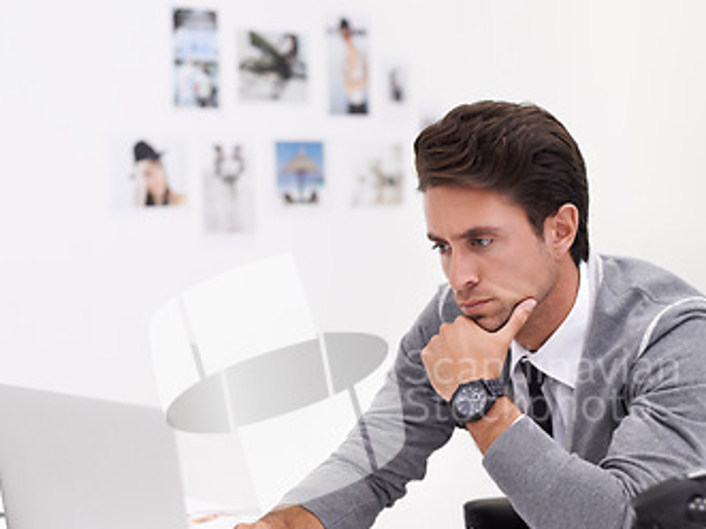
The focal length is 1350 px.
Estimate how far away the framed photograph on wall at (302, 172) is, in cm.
432.0
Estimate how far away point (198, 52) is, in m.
4.062
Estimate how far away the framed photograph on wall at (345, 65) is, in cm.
442.6
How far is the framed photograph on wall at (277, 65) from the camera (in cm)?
423.4
